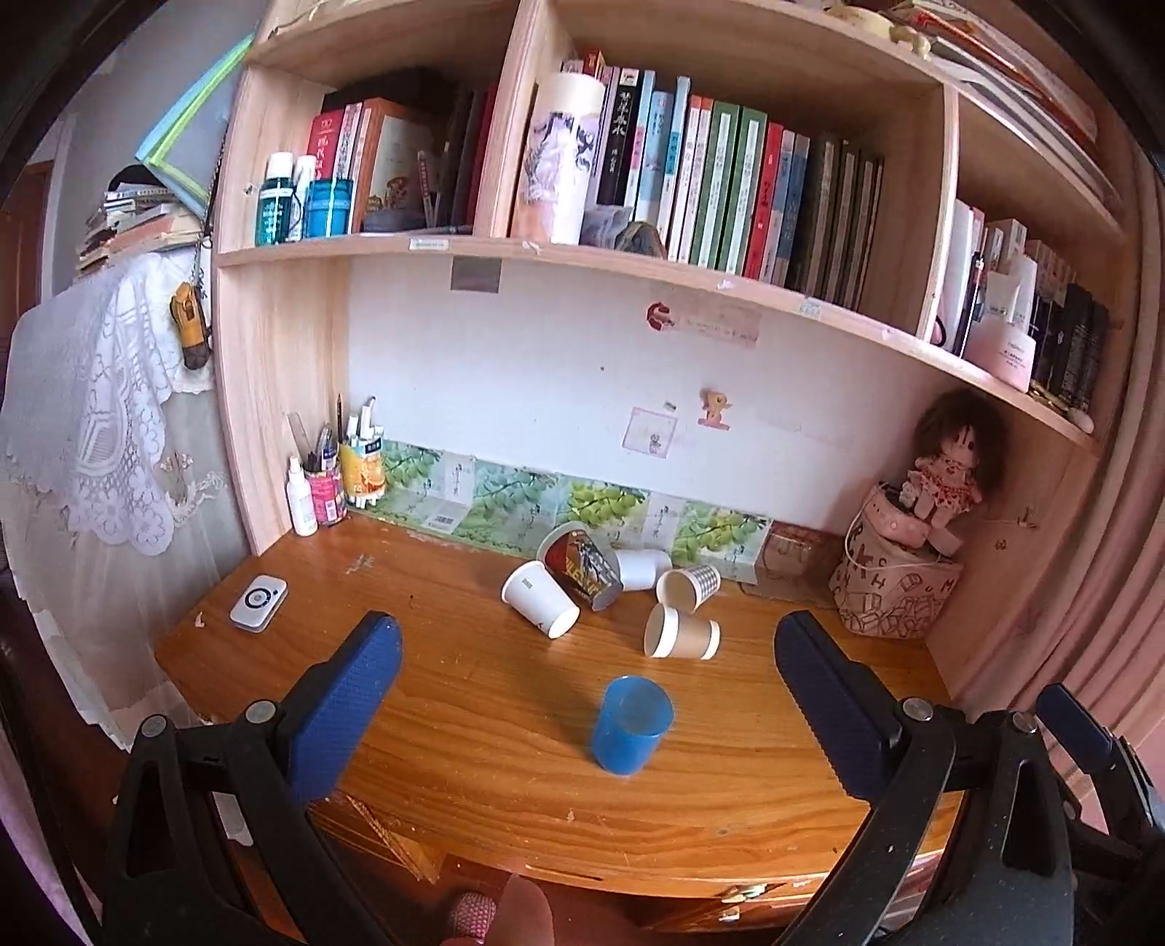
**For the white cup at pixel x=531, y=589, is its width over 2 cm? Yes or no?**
yes

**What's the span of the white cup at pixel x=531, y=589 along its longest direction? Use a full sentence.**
Lengthwise, the white cup at pixel x=531, y=589 comes in at around 10.4 cm.

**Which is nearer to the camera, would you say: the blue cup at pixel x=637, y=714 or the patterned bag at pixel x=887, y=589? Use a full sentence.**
Of the two, the blue cup at pixel x=637, y=714 and the patterned bag at pixel x=887, y=589, the one nearest the camera is the blue cup.

